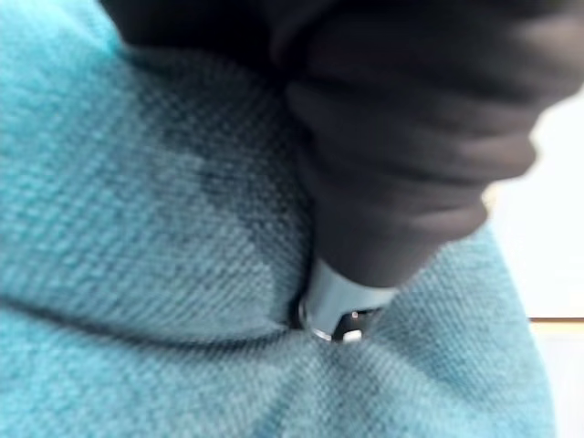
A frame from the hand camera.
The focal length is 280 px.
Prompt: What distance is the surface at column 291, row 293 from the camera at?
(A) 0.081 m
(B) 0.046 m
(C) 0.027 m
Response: (A)

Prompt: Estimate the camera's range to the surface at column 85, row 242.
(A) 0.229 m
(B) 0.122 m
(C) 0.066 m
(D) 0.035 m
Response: (C)

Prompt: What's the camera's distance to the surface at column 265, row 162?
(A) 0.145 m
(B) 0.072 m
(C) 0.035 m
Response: (B)

